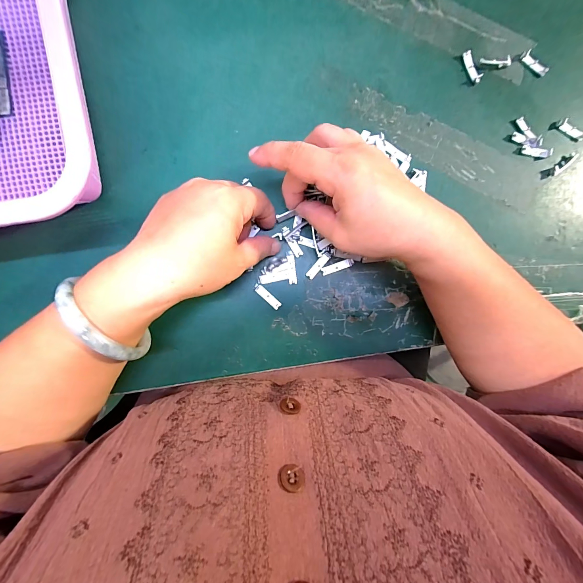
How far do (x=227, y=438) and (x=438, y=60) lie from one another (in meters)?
0.36

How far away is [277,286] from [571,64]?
0.35 metres

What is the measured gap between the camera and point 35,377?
6.88 inches

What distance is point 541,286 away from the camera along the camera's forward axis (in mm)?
289

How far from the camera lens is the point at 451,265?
0.20 metres

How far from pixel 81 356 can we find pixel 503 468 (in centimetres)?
24.7

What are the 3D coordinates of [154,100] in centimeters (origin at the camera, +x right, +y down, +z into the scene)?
(-11.8, -16.4, 25.3)

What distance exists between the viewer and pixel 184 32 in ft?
0.83

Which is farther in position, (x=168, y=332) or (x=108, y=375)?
(x=168, y=332)

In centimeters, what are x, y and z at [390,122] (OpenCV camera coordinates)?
(9.1, -15.5, 27.0)

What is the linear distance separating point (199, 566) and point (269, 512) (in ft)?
0.11

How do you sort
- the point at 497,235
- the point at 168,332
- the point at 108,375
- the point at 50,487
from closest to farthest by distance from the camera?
the point at 50,487 → the point at 108,375 → the point at 168,332 → the point at 497,235

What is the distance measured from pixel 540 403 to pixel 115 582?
0.27m

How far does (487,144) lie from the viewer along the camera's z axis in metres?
0.28

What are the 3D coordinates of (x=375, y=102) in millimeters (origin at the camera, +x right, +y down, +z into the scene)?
(77, -172, 269)

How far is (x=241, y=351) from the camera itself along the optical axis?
26.2 centimetres

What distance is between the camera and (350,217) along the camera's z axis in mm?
194

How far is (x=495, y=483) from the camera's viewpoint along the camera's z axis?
15.0cm

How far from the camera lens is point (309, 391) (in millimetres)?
192

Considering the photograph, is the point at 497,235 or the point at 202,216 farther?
the point at 497,235

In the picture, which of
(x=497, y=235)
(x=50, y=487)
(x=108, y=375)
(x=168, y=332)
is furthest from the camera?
(x=497, y=235)

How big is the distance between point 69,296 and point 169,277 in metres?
0.06

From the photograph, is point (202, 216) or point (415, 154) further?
point (415, 154)
